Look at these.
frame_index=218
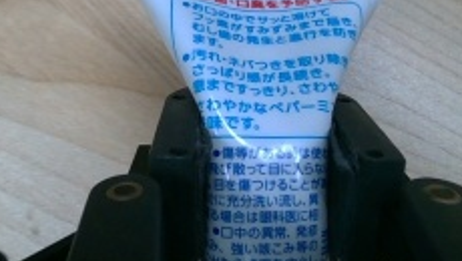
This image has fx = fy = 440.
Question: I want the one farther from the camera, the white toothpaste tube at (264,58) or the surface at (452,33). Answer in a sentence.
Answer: The surface at (452,33) lies farther out.

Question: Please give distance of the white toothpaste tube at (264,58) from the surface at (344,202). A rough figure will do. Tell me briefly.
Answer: 3 centimeters or so.

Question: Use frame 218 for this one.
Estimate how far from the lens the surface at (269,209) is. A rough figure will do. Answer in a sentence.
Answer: The camera is 8 centimeters from the surface at (269,209).

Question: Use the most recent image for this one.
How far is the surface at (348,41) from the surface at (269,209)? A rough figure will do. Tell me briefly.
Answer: Somewhere around 4 centimeters.

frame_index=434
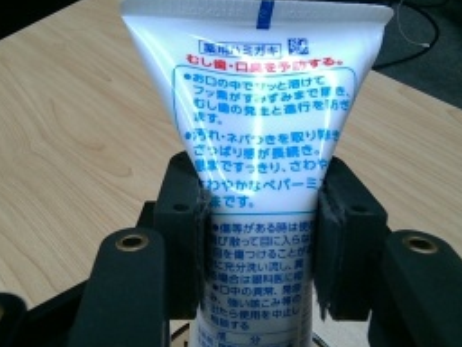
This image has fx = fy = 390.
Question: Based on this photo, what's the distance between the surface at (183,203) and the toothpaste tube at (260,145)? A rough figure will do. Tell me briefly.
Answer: Estimated: 2 centimeters.

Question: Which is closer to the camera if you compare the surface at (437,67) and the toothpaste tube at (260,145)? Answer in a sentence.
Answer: The toothpaste tube at (260,145) is closer to the camera.

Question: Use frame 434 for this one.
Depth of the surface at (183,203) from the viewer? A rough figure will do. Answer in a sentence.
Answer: I'd say 8 centimeters.

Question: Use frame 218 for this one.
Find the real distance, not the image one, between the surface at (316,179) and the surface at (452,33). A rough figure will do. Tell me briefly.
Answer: Somewhere around 8 centimeters.

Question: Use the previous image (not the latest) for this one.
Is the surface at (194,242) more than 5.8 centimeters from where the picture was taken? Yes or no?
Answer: yes

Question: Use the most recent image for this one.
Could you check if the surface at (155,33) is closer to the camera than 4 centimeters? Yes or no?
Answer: no

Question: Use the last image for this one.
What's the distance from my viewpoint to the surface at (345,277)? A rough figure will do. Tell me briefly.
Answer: 8 centimeters.

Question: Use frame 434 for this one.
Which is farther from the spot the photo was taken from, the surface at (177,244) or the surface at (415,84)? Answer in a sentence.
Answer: I think the surface at (415,84).

